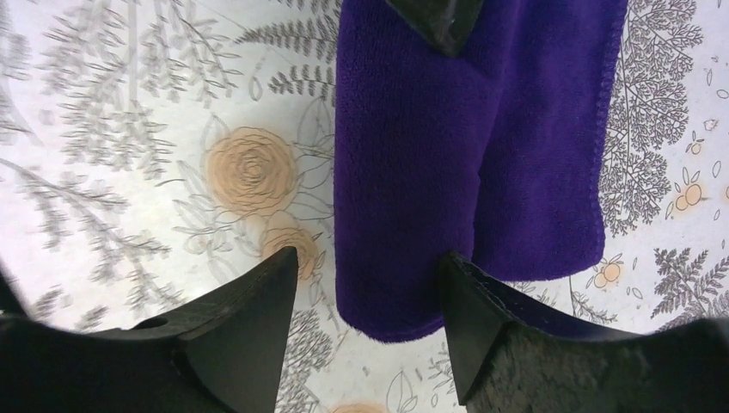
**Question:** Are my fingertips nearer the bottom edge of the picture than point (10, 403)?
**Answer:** no

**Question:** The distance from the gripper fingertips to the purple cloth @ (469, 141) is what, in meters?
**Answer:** 0.059

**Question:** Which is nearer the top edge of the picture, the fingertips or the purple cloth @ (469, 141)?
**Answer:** the purple cloth @ (469, 141)

